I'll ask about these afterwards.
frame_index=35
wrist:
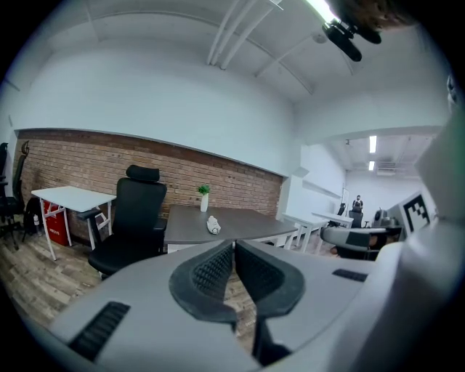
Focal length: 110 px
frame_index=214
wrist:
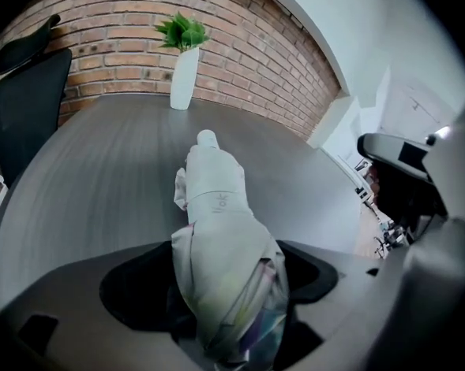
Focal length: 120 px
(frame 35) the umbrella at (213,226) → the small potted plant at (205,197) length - 50.7 centimetres.
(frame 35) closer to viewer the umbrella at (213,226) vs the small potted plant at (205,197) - The umbrella.
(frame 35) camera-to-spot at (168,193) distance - 116.3 centimetres.
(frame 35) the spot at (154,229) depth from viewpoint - 57.3 centimetres.
